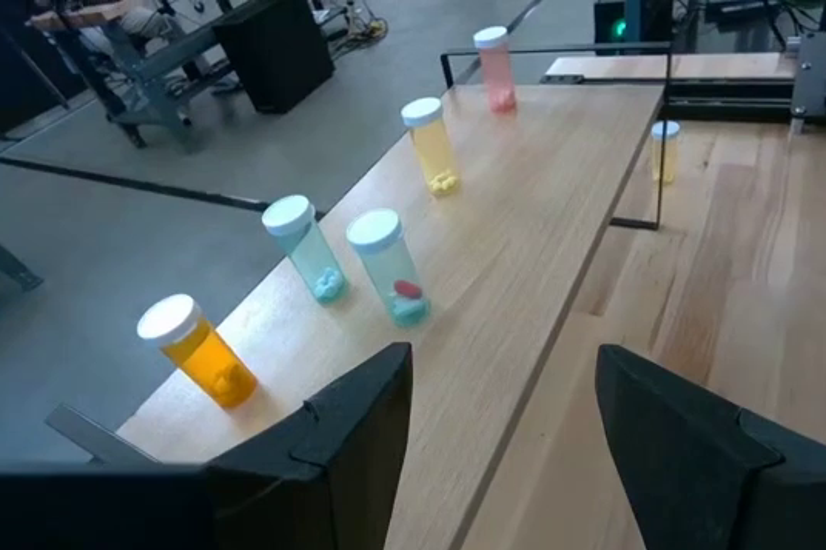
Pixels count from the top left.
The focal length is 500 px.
**In camera-relative terms, what left/right, up/down and forward/back movement carries the yellow bottle @ (176, 328) to the position of the pink bottle @ (490, 37)? Give it in centimetres. Count right and down and forward as positive. Return JSON.**
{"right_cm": 14.6, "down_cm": -21.0, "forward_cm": 16.7}

**If the fingers spread to 5 cm, is the yellow bottle @ (176, 328) too wide for them? Return JSON.**
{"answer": false}

